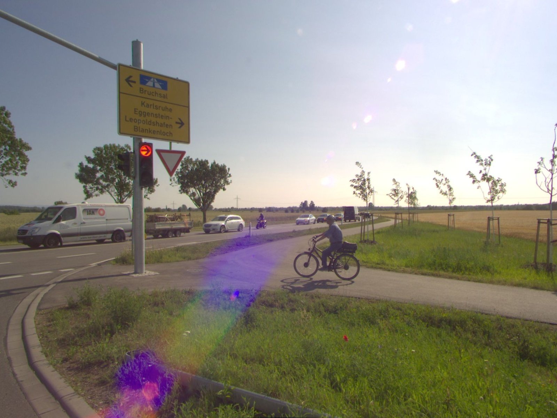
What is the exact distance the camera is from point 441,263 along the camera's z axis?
11.3 meters

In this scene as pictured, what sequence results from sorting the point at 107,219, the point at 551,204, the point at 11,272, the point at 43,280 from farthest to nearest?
the point at 107,219 → the point at 551,204 → the point at 11,272 → the point at 43,280

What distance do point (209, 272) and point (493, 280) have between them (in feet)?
26.6

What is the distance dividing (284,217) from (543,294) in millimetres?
69849

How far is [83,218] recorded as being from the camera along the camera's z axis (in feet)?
61.7

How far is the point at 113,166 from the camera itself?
39561 millimetres

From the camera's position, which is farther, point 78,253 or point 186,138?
point 78,253

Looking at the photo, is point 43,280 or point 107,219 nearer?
point 43,280

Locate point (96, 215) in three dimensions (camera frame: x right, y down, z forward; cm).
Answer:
(-1034, 38, 1949)

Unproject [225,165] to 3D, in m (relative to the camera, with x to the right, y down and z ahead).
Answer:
(-7.87, -6.12, 50.29)

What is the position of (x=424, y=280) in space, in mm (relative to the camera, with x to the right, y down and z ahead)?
(4110, 1933, 9596)

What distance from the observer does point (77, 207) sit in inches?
733

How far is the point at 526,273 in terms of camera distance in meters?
11.2

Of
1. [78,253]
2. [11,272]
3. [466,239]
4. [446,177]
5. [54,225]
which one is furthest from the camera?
[446,177]

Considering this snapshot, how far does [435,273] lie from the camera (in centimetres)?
1042

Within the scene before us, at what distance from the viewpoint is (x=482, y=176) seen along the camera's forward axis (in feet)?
71.1

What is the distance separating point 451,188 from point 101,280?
3573cm

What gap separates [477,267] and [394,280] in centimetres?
349

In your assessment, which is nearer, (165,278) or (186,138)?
(165,278)

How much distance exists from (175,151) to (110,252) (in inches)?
279

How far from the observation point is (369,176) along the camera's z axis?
70.3ft

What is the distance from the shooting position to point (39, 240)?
17.0 m

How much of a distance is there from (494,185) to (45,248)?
25269 millimetres
